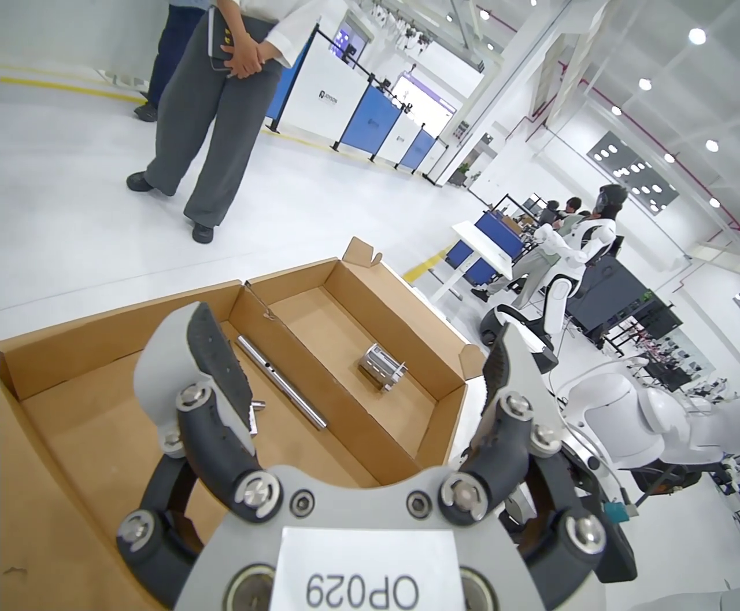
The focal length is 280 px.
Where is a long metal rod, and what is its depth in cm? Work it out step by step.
Position in the image: (250, 350)
Opposite edges: (237, 338), (325, 428)
Apparent span = √((325 - 237)² + (428 - 338)²) = 126 px
Real span ≈ 15.1 cm
Distance = focal length · real span / apparent span = 280 · 15.1 / 126 = 33.6 cm
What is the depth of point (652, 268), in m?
5.196
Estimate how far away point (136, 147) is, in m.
1.589
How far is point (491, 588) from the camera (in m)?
0.048
